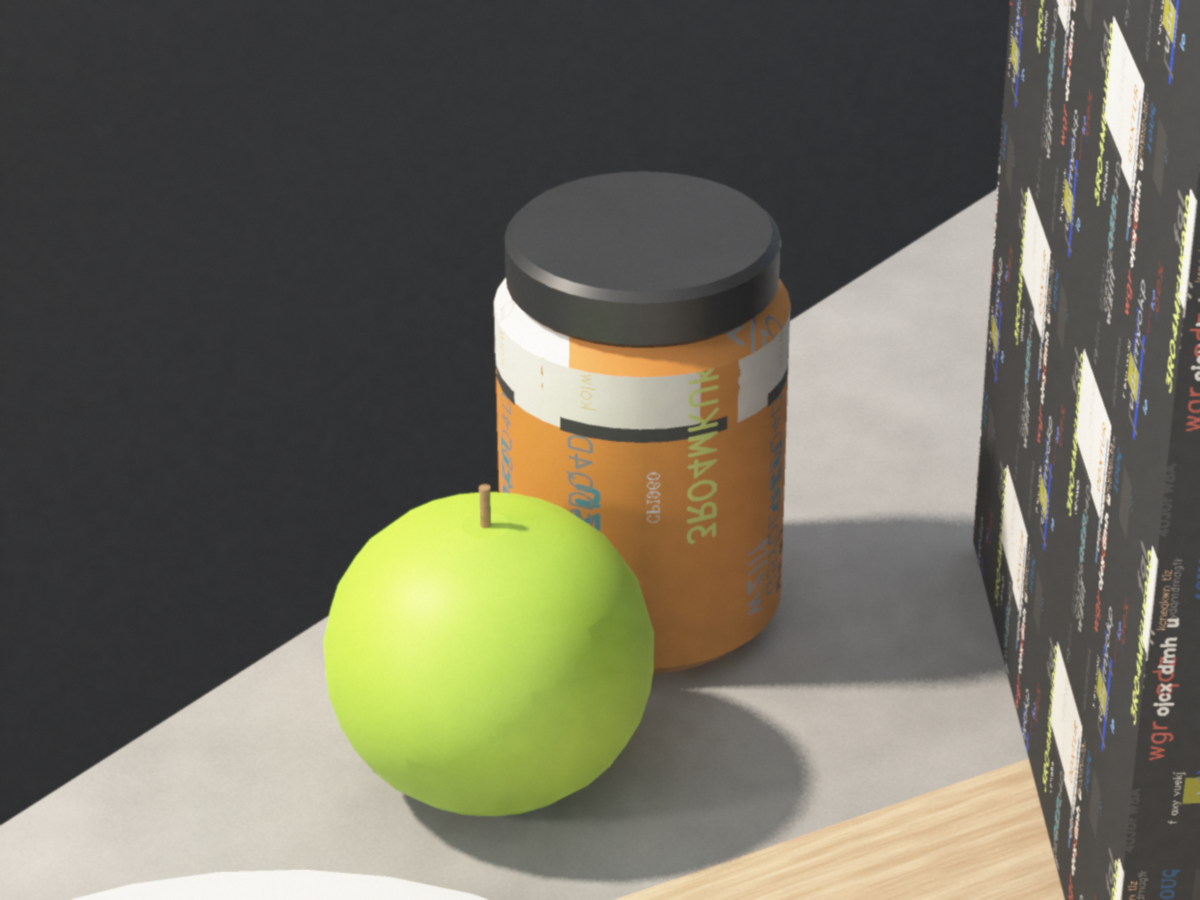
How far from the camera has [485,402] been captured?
1222 millimetres

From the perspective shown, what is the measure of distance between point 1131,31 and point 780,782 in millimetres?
217

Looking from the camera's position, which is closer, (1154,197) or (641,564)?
(1154,197)

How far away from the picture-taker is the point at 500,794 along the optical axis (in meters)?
0.690

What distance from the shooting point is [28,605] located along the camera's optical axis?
1.052 m

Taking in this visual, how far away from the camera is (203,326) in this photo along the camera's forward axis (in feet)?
3.525

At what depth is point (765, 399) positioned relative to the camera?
735 millimetres

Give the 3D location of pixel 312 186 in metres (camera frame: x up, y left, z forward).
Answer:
(0.094, 0.103, 1.095)

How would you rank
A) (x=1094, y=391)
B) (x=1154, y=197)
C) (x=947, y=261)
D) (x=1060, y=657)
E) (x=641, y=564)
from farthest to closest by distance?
(x=947, y=261) > (x=641, y=564) > (x=1060, y=657) > (x=1094, y=391) > (x=1154, y=197)

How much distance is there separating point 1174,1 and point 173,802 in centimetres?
31.1

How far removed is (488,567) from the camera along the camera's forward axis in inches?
26.90

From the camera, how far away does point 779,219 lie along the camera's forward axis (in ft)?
4.427

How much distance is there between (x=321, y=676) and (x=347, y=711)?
7.2 cm

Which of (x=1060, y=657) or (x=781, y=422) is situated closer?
(x=1060, y=657)

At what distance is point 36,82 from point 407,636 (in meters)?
0.360

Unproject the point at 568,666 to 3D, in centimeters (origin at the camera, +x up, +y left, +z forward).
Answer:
(-4.8, 0.7, 68.0)

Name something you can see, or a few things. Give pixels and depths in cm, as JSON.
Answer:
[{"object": "jar", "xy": [654, 391], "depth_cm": 71.6}]

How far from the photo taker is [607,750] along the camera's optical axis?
697mm
